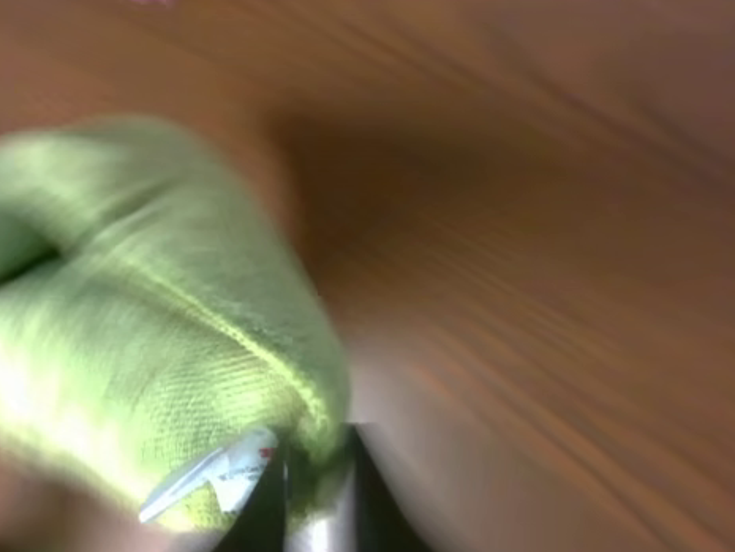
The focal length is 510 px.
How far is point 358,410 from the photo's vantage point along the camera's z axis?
14.64 inches

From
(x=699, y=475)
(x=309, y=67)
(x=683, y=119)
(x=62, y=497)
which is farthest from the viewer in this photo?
(x=62, y=497)

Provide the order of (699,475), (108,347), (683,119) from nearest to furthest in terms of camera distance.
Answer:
(108,347), (699,475), (683,119)

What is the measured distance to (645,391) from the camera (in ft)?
1.064

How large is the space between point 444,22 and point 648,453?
0.317 metres

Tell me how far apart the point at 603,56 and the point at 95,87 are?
44.5 centimetres

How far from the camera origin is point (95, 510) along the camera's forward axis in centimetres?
43.1

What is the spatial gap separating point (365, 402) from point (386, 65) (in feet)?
0.829

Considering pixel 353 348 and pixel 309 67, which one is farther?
pixel 309 67

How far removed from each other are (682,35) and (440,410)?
0.926 feet

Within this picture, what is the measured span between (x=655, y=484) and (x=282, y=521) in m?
0.326

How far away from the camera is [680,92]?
33.6 cm

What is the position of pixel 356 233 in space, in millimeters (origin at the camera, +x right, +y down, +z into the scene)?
(-9, -32, 387)

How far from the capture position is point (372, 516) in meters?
0.062

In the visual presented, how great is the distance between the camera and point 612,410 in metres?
0.328

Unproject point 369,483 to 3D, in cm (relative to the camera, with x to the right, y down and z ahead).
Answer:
(0.0, 2.8, 7.0)

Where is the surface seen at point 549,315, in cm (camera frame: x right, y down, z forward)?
(11.5, 2.5, 34.3)

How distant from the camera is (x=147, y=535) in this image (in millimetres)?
412

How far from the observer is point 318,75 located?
410 mm

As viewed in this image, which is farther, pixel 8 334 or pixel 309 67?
pixel 309 67

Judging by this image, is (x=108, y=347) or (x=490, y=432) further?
(x=490, y=432)

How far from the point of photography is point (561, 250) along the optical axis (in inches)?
13.59

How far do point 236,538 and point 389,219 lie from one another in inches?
13.14
